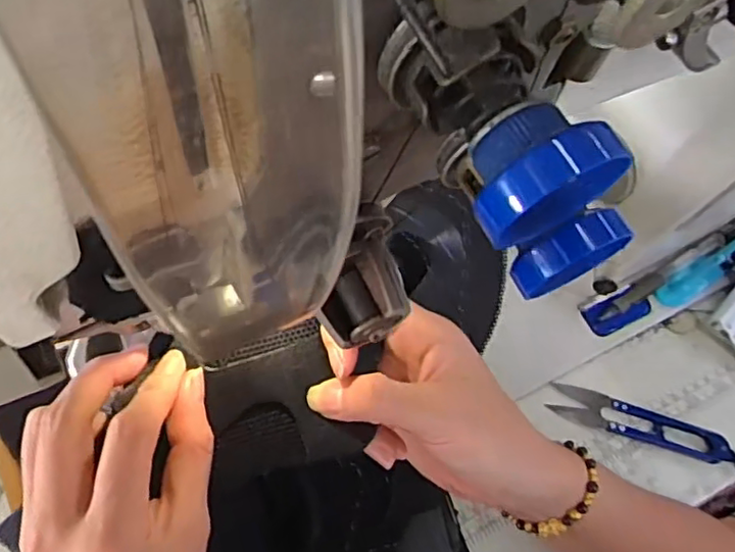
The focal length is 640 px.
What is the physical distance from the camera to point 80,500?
0.683 ft

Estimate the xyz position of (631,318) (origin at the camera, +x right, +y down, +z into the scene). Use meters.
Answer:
(0.201, 0.033, 0.502)

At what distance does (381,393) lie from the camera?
25.1 cm

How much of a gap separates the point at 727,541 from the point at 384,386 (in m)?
0.254

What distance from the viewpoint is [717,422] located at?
1.561 feet

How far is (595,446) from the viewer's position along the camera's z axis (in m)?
0.456

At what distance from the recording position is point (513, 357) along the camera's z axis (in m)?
0.477

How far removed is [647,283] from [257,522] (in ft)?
1.159

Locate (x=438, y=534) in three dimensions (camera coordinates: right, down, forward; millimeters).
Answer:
(41, 153, 377)

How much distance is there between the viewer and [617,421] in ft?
1.508

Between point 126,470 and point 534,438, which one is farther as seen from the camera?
point 534,438

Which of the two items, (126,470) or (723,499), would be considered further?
(723,499)

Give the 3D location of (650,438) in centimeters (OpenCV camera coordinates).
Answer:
(19.5, 11.3, 45.3)

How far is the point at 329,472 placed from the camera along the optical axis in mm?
331

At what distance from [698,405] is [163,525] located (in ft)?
1.328

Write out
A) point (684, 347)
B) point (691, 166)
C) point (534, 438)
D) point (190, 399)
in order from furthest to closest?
point (684, 347), point (691, 166), point (534, 438), point (190, 399)

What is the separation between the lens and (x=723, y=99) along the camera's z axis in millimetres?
290

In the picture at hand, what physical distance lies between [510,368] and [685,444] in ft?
0.414

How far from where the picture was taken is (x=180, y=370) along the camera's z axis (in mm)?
249

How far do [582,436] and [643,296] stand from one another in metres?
0.128

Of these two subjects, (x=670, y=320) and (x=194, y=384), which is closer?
(x=194, y=384)

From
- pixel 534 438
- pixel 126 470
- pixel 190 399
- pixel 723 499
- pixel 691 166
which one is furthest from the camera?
pixel 723 499

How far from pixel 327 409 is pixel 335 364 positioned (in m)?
0.020
